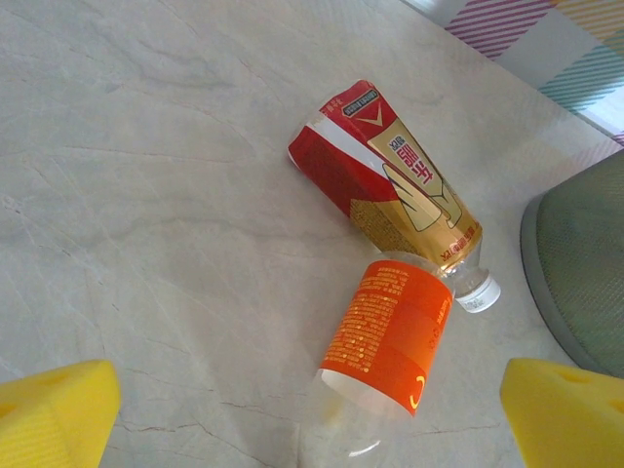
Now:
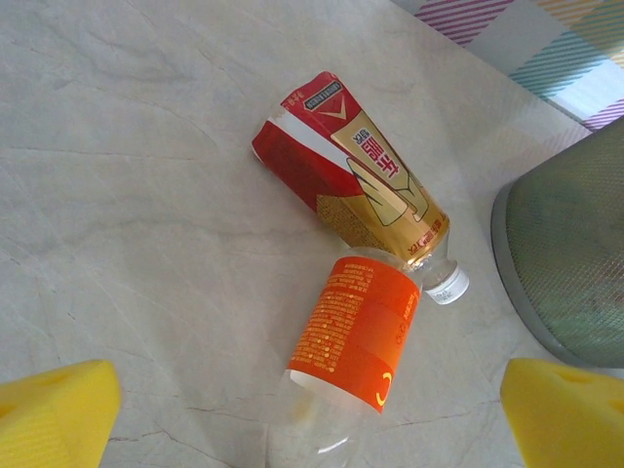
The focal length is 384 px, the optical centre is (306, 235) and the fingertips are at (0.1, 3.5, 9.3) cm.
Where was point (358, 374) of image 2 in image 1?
[393, 376]
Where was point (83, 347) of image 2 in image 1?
[125, 338]
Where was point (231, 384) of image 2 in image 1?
[264, 382]
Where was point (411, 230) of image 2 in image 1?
[445, 236]
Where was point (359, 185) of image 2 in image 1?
[394, 190]
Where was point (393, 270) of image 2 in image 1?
[427, 274]
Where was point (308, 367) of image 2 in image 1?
[342, 366]
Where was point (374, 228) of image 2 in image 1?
[408, 233]
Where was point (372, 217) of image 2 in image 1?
[406, 223]
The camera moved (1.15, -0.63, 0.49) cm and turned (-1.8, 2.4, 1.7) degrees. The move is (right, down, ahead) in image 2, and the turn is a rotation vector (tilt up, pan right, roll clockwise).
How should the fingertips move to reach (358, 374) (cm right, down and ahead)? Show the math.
Same point in image 1: (393, 376)
Lens distortion: small
With the camera's turn undone = (393, 376) rotated by (1.8, -2.4, -1.7) degrees = (379, 359)
Disparity in x = 379 - 358 = 21 px
Pixels from centre = 379 - 306 = 73 px
Depth = (focal length × move right - pixels from centre × move ahead) / disparity = (384 × 1.15 - 73 × 0.49) / 21 = (441.6 - 35.77) / 21 = 405.83 / 21 = 19.3 cm
Right of the camera = (x - centre x) × depth / focal length = (358 - 306) × 19.3 / 384 = 2.6 cm
Down from the camera = (y - centre y) × depth / focal length = (374 - 235) × 19.3 / 384 = 7.0 cm
From the fingertips = (right, down, depth) - fingertips = (2.6, 7.0, 19.3) - (0.1, 3.5, 9.3) = (2.5, 3.5, 10.0) cm
Is that point where the fingertips would close? no
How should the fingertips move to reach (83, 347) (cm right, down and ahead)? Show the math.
Same point in image 1: (125, 338)
Lens distortion: small
With the camera's turn undone = (125, 338) rotated by (1.8, -2.4, -1.7) degrees = (110, 333)
Disparity in x = 110 - 83 = 27 px
Pixels from centre = 110 - 306 = -196 px
Depth = (focal length × move right - pixels from centre × move ahead) / disparity = (384 × 1.15 - (-196) × 0.49) / 27 = (441.6 - (-96.04)) / 27 = 537.64 / 27 = 19.9 cm
Right of the camera ≈ -11.7 cm
Down from the camera ≈ 5.9 cm
From the fingertips = (right, down, depth) - fingertips = (-11.7, 5.9, 19.9) - (0.1, 3.5, 9.3) = (-11.8, 2.4, 10.6) cm
Is that point where the fingertips would close? no
